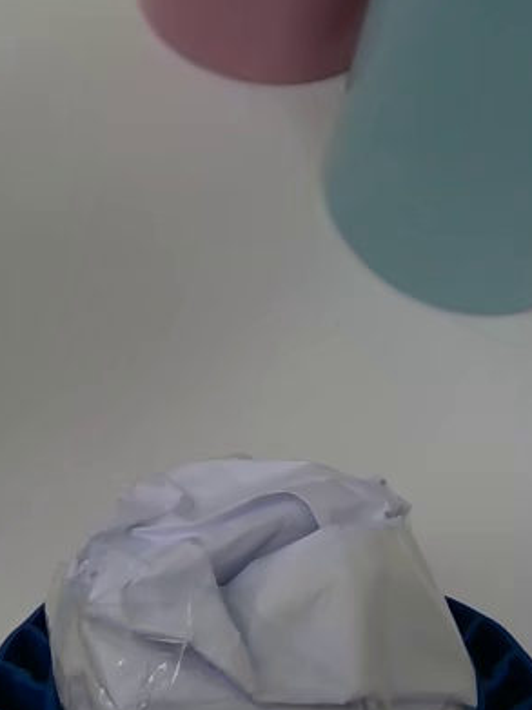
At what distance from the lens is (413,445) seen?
0.308 metres

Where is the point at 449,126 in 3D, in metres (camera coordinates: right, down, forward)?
(0.067, -0.084, 0.269)

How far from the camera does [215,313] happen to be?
0.323 m

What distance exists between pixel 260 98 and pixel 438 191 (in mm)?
136

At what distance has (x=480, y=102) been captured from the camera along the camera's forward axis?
0.254m

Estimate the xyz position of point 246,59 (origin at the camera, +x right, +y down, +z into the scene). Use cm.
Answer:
(-1.1, -15.9, 39.0)

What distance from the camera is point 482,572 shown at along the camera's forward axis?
28.7 centimetres

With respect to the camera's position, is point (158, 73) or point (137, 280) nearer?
point (137, 280)

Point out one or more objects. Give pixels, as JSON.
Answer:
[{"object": "wad", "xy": [262, 676]}]

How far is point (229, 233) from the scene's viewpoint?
1.125 ft

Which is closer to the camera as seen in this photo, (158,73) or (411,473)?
(411,473)

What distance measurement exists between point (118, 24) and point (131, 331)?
19.0 centimetres

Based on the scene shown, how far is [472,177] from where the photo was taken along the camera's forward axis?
278 mm

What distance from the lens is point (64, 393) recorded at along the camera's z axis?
0.295 m

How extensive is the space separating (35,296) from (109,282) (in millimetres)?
33

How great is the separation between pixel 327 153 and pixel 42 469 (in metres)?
0.204

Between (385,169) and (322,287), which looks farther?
(322,287)

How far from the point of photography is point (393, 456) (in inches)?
11.97
